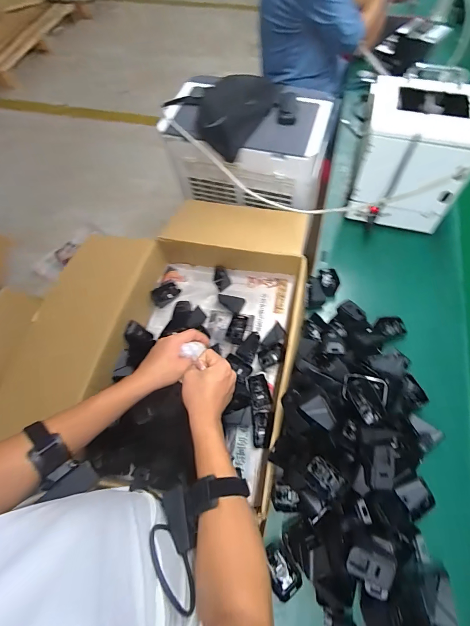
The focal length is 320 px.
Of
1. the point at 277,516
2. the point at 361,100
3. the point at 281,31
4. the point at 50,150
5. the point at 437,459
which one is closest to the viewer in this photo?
the point at 277,516

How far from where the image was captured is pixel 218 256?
0.80 metres

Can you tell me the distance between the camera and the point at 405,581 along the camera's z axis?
500 mm

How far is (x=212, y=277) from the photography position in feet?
2.89

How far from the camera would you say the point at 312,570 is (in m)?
0.49

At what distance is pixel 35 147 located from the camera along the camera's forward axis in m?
1.91

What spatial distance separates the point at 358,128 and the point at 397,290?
1.897ft

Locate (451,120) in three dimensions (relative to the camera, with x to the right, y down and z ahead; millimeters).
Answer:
(425, -380, 555)

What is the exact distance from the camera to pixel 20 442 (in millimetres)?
425

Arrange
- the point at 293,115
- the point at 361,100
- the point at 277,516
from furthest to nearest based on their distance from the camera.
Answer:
the point at 361,100
the point at 293,115
the point at 277,516

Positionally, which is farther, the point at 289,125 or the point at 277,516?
the point at 289,125

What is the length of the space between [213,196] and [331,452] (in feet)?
2.62

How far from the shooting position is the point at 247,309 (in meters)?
0.82

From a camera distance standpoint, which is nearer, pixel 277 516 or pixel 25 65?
pixel 277 516

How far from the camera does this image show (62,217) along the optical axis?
1.76 meters

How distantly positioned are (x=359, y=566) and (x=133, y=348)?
1.869 ft

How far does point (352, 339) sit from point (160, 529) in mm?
470

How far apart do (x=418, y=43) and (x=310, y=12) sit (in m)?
0.41

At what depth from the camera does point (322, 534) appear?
514mm

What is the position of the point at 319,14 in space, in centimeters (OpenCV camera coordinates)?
(30.9, -109.1, 105.1)

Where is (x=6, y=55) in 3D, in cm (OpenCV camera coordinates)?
(-120.4, -138.1, 173.5)

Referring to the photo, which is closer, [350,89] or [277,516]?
[277,516]

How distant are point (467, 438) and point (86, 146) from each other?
7.514ft
